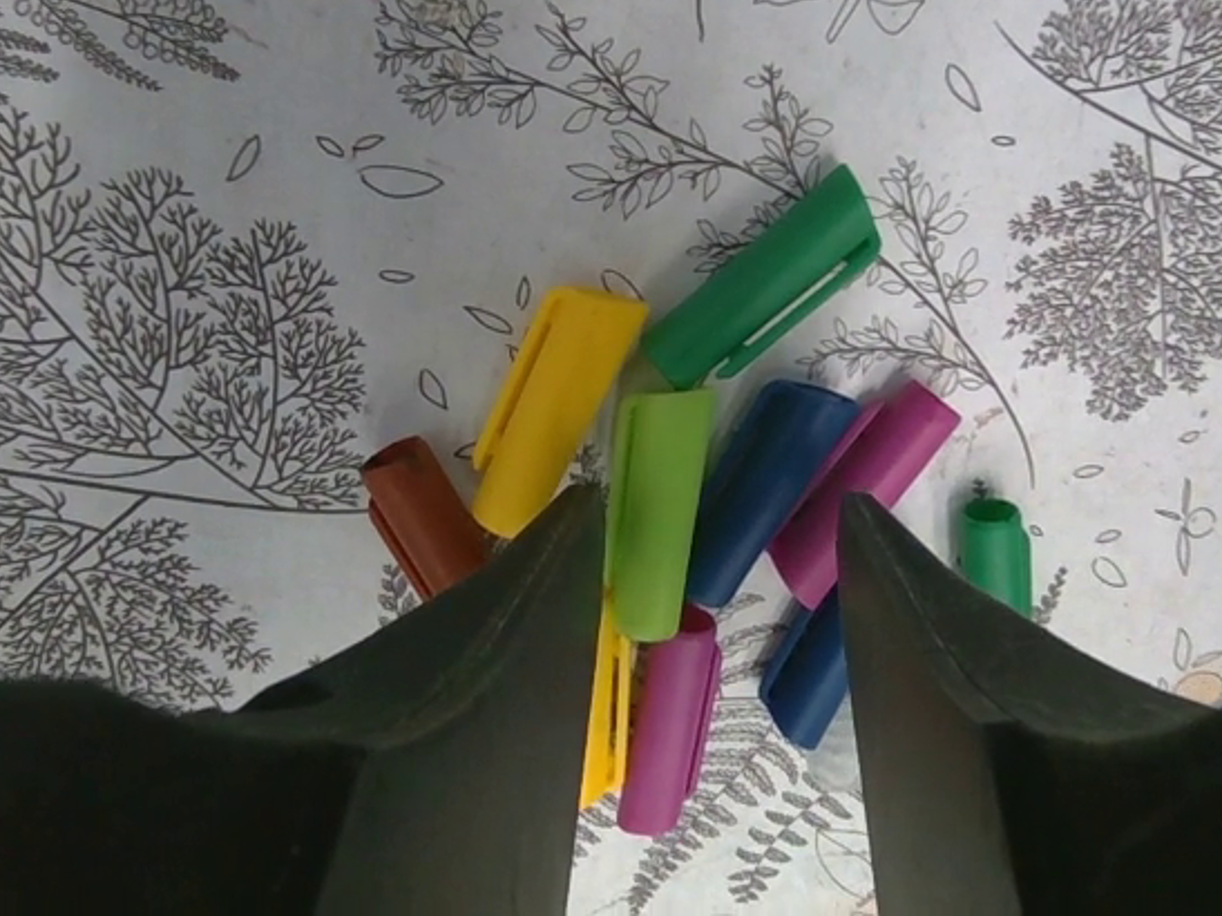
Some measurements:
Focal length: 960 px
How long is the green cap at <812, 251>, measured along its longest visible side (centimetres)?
Around 3.9 cm, longest side.
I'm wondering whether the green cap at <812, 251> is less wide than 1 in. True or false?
True
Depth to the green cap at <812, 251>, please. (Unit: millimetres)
Maybe 144 mm.
